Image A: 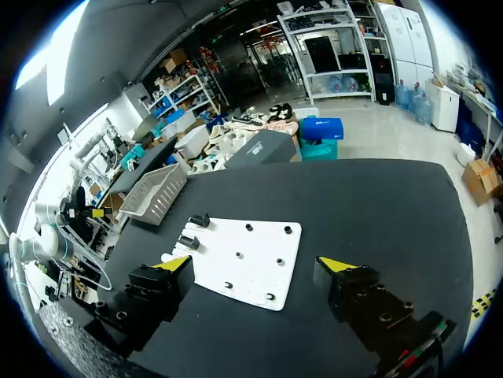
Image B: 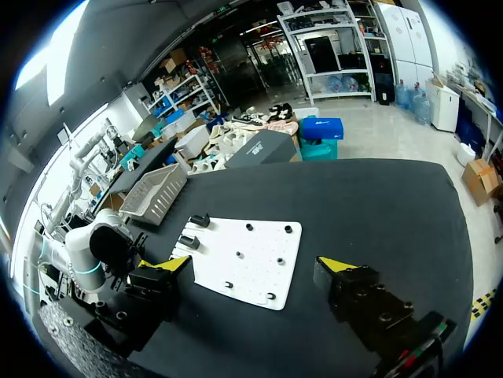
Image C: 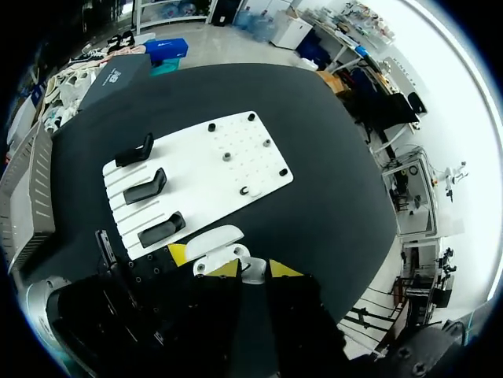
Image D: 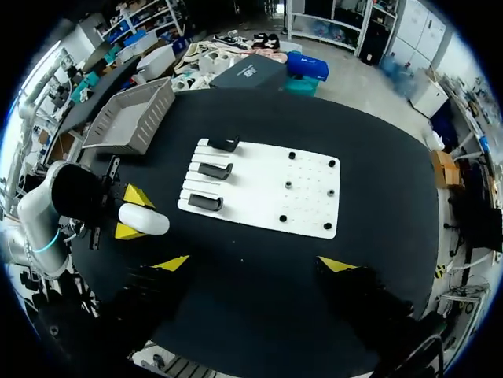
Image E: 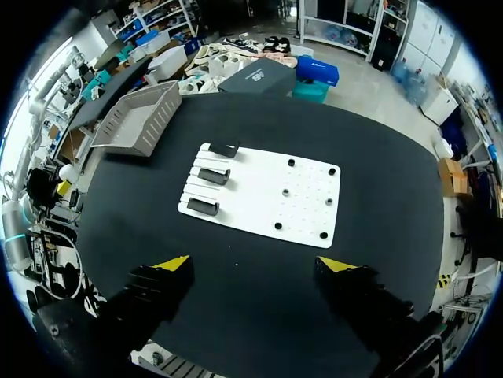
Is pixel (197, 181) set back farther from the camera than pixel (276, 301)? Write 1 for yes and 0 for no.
1

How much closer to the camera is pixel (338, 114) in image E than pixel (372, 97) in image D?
973 millimetres

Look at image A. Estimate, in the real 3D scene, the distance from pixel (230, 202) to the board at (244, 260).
171 millimetres

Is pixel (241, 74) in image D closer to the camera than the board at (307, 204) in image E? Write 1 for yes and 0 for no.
0

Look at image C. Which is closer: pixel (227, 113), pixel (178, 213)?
pixel (178, 213)

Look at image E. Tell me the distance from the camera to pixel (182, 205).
313 millimetres

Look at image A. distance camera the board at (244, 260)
287 millimetres

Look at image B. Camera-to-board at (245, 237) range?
320 millimetres

